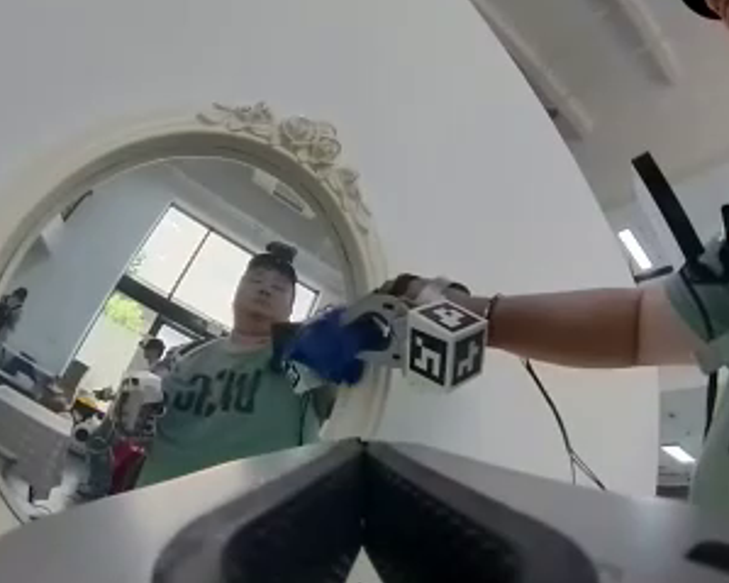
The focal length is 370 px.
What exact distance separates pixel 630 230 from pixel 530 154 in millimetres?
5101

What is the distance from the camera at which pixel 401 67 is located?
762mm

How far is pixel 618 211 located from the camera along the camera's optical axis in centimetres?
468.7

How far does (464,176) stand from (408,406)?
521mm

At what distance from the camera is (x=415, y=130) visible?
0.73 meters

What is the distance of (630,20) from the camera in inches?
127.53

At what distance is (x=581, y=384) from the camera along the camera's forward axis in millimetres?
915

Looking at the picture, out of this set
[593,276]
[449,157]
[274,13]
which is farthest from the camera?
[593,276]

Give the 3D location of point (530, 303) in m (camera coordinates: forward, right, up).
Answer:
(0.407, 0.192, -0.016)

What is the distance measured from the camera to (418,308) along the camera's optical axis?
1.288ft

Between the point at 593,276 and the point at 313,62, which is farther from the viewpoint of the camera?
the point at 593,276

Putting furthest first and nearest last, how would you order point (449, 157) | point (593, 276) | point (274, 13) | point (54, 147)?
point (593, 276)
point (449, 157)
point (274, 13)
point (54, 147)

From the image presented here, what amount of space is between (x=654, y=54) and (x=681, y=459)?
529.2cm

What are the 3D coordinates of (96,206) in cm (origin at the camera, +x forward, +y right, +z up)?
(38.4, -33.0, 10.0)

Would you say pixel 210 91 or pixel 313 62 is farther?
pixel 313 62

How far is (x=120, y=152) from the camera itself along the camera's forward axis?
38.4 cm

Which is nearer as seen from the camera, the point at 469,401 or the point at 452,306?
the point at 452,306

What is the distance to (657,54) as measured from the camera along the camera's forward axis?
3.38 metres

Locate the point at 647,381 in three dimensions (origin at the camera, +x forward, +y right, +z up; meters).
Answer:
(1.276, 1.143, -0.384)

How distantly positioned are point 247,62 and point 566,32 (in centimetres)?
501.1

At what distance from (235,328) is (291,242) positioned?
151mm

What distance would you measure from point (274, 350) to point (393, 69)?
657 millimetres

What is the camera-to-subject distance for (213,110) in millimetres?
449
